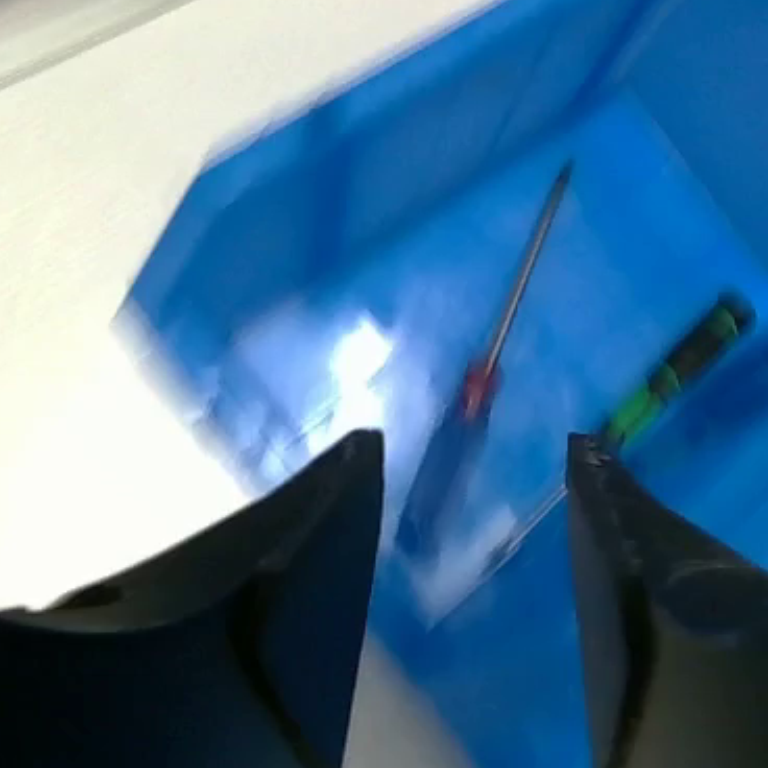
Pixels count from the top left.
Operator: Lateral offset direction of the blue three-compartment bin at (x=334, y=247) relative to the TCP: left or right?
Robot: left
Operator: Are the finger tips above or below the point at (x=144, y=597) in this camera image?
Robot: above
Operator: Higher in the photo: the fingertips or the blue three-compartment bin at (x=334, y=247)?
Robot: the blue three-compartment bin at (x=334, y=247)
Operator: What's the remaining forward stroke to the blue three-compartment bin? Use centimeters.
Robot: ~12.9 cm
